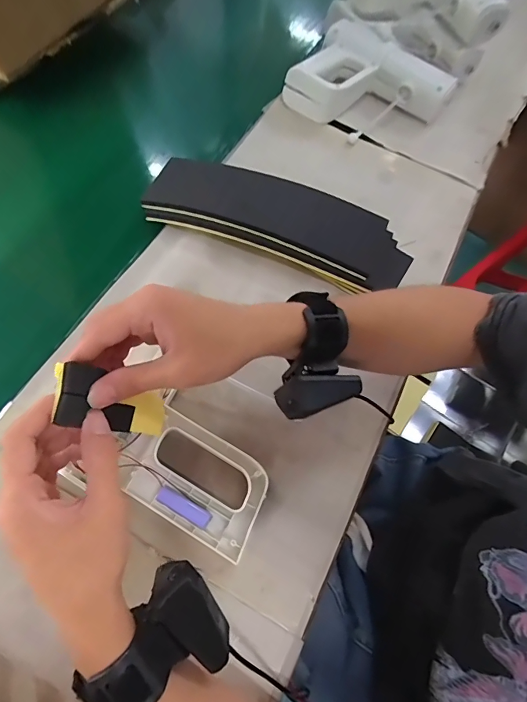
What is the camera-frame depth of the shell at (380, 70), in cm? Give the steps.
Edges: (284, 80), (457, 80)
Actual size across the line of sight ≈ 26.6 cm
Size in the image = 457 - 284 = 173 px
Focal length ≈ 410 px
Distance from the camera = focal length · actual size / size in the image = 410 · 26.6 / 173 = 63.0 cm
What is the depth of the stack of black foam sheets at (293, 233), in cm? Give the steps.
Edges: (154, 178), (408, 269)
Actual size across the line of sight ≈ 34.9 cm
Size in the image = √((408 - 154)² + (269 - 178)²) = 270 px
Distance from the camera = focal length · actual size / size in the image = 410 · 34.9 / 270 = 53.0 cm
